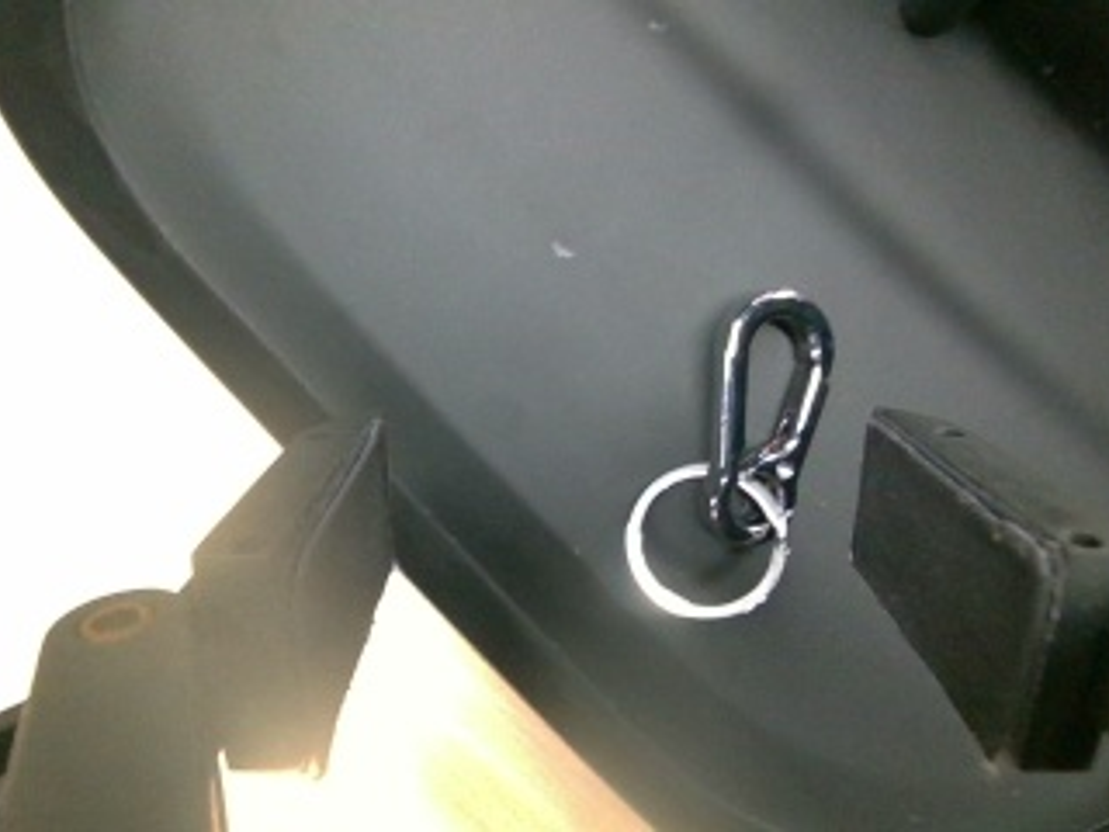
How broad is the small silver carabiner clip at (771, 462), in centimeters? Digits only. 2.1
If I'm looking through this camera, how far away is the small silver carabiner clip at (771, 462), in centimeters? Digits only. 14.8
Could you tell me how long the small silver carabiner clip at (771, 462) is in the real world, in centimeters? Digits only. 5.1
